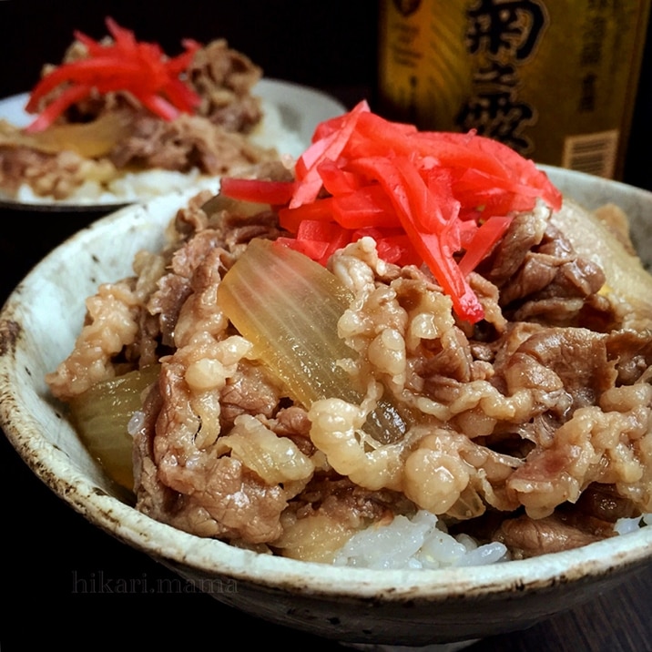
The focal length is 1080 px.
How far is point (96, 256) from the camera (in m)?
0.267
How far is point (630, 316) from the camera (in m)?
0.224
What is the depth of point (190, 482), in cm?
19.2
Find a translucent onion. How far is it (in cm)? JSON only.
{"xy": [300, 329], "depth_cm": 20.7}
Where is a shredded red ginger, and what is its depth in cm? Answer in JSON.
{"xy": [404, 197], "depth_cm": 21.5}
